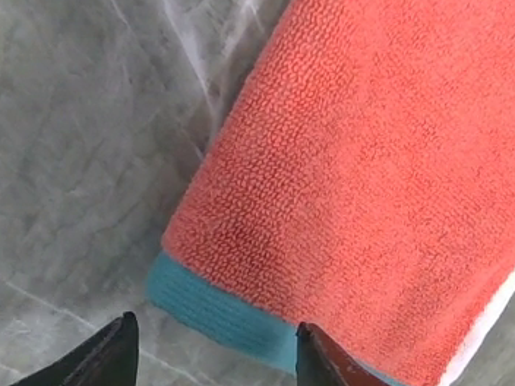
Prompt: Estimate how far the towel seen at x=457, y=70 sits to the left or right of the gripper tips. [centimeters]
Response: right: 6.6 centimeters

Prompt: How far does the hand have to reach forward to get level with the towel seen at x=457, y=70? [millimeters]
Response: 64 millimeters

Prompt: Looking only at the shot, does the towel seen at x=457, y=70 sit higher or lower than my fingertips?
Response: higher

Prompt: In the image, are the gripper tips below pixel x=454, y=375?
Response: no

